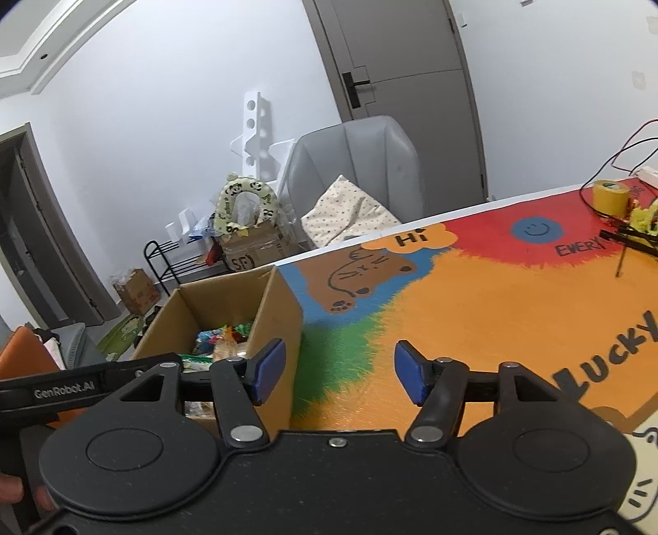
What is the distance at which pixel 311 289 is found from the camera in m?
0.467

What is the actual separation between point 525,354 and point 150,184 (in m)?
2.298

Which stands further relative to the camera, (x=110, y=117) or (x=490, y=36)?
(x=110, y=117)

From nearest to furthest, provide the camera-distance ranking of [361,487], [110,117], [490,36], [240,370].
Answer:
[361,487] < [240,370] < [490,36] < [110,117]

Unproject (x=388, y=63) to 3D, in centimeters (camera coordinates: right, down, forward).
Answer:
(29.6, -122.9, 149.3)

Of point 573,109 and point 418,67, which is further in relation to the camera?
point 418,67

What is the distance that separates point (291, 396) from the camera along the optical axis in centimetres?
27.9

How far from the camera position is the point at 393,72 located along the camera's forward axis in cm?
152.2

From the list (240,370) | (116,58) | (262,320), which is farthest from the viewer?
(116,58)

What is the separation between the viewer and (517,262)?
37.3 centimetres

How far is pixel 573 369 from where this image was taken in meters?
0.218

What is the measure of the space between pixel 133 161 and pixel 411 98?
1918 mm

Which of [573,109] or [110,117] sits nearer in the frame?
[573,109]

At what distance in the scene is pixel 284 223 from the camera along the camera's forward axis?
5.813 ft

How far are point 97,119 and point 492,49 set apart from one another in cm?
258.3

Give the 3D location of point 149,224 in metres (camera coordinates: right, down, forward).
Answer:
(-1.430, -0.357, 1.990)

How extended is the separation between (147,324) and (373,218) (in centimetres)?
185.6

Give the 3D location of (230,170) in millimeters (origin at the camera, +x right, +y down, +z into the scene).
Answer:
(-690, -653, 1819)

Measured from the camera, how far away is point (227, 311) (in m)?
0.380

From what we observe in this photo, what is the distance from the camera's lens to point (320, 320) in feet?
1.308

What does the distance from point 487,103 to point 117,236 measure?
2826mm

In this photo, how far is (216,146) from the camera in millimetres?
1730

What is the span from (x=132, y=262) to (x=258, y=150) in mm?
1496
